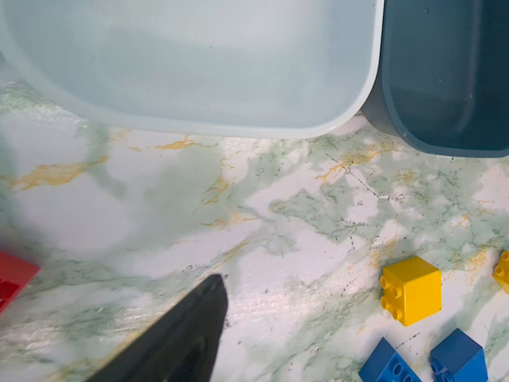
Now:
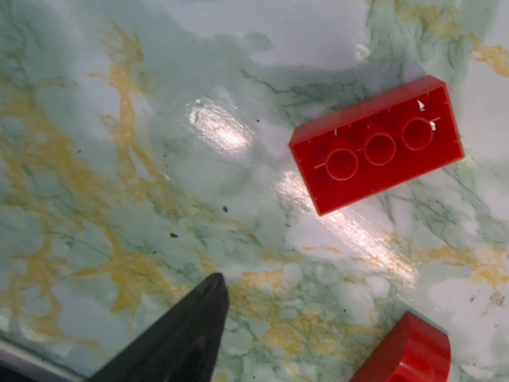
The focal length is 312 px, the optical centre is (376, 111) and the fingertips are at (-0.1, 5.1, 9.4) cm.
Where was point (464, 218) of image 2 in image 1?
[129, 300]
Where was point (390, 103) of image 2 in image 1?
out of view
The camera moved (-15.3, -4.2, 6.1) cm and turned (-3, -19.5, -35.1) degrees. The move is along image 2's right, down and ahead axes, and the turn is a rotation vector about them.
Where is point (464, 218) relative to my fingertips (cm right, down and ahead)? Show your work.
In image 1: (129, 300)
Lens distortion: small
With the camera's turn undone = (129, 300) rotated by (3, 19.5, 35.1) degrees = (225, 134)
Shift in x = 225 - 464 = -239 px
Pixels from centre = 225 - 376 = -151 px
Depth = (focal length * move right - pixels from centre * move ahead) / shift = (312 * (-15.3) - (-151) * 6.1) / (-239) = (-4773.6 - (-921.1)) / (-239) = -3852.5 / (-239) = 16.1 cm
Right of the camera: about 4.5 cm
Down from the camera: about 5.2 cm
Offset = (right, down, depth) - fingertips = (4.5, 5.2, 16.1) - (-0.1, 5.1, 9.4) = (4.6, 0.1, 6.7) cm
Would the fingertips close on that exact spot? no
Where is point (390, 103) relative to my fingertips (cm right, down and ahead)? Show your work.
In image 1: out of view, so can't triangulate
Estimated depth: about 12.3 cm
Right of the camera = (x - centre x) * depth / focal length = (390 - 376) * 12.3 / 312 = 0.6 cm
Down from the camera = (y - centre y) * depth / focal length = (103 - 111) * 12.3 / 312 = -0.3 cm
Offset = (right, down, depth) - fingertips = (0.6, -0.3, 12.3) - (-0.1, 5.1, 9.4) = (0.7, -5.4, 2.9) cm
Would the fingertips close on that exact spot? no
